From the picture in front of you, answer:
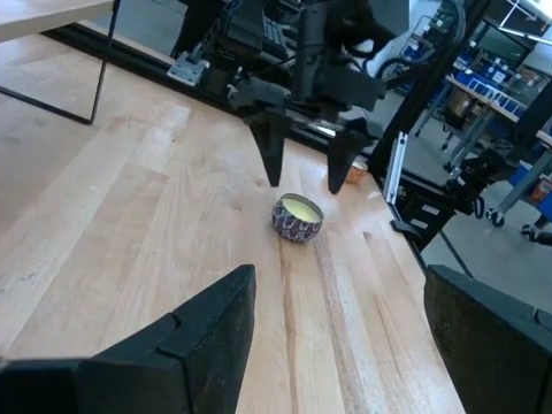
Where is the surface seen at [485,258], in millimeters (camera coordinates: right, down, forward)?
(1688, 412, 2867)

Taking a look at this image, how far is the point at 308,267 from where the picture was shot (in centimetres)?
42.4

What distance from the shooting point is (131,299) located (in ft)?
0.975

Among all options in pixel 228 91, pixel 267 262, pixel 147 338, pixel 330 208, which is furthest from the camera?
pixel 228 91

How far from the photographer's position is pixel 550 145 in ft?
10.938

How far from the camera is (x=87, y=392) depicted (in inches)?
1.53

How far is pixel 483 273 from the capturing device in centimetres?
263.3

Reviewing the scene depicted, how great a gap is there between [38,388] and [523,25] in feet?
17.561

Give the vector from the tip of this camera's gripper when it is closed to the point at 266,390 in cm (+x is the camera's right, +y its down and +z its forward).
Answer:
(-2.5, 11.8, 17.2)

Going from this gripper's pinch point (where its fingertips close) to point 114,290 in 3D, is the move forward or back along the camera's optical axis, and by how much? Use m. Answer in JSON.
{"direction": "forward", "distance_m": 0.189}

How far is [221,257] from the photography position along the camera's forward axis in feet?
1.242

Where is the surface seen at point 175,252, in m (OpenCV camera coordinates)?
(-0.094, 0.043, 0.358)

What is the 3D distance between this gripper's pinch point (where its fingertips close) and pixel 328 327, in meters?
0.272

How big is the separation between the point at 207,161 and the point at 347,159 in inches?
7.75

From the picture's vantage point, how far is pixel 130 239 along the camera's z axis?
1.141 feet

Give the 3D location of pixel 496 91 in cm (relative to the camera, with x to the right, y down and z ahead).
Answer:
(246.8, -129.7, 399.6)

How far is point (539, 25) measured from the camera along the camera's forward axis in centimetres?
394.5

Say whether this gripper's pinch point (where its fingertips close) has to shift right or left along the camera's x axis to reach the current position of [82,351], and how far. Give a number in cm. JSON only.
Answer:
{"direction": "left", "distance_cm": 14.4}

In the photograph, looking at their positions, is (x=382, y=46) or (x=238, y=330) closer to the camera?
(x=238, y=330)

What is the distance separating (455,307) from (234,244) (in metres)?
0.332

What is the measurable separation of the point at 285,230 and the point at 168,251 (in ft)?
0.467

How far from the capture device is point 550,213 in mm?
3261

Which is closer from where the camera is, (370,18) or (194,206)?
(370,18)

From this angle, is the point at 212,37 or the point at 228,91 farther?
the point at 228,91

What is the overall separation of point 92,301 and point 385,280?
0.335 metres

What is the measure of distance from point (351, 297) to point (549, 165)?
388.5cm

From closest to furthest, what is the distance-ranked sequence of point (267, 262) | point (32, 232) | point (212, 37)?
point (32, 232), point (267, 262), point (212, 37)
